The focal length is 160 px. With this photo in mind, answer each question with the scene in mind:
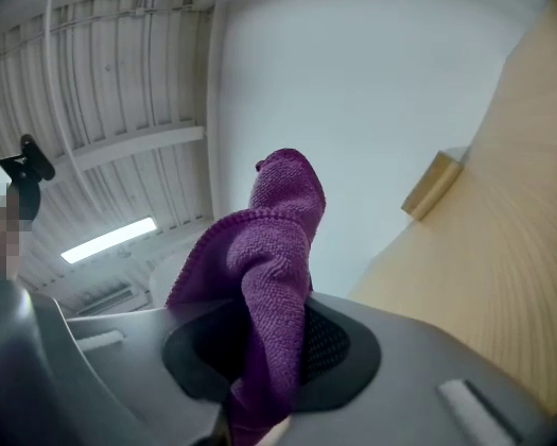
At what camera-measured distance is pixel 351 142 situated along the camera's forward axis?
2.005ft

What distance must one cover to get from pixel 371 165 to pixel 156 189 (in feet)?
7.34

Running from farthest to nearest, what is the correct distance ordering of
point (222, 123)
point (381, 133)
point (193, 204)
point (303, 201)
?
point (193, 204), point (222, 123), point (381, 133), point (303, 201)

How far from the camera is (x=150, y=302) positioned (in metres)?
2.59

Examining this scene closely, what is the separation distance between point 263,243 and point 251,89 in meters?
1.22

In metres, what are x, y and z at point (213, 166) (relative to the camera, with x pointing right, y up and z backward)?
(-0.724, 0.629, -1.651)

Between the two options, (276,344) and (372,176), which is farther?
(372,176)

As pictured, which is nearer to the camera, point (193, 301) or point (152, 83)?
point (193, 301)

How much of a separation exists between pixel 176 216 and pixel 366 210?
246.8 centimetres

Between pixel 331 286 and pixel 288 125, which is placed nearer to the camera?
pixel 288 125

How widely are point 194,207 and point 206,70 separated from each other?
6.106 feet

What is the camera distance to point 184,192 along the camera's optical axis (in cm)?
202.7

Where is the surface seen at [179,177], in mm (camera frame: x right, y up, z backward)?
(-1281, 571, -1836)

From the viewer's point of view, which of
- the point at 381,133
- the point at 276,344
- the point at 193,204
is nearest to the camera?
the point at 276,344

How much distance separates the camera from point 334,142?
2.193ft

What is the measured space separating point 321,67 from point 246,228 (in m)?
0.84

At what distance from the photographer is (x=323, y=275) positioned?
3.694ft

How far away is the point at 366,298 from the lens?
38.0 cm

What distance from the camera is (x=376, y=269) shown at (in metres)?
0.54

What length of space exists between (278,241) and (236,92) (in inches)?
55.29

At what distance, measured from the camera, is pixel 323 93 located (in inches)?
23.17

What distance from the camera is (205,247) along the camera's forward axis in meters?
0.09

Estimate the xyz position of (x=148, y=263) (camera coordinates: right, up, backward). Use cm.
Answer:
(-225.2, -74.6, -230.9)
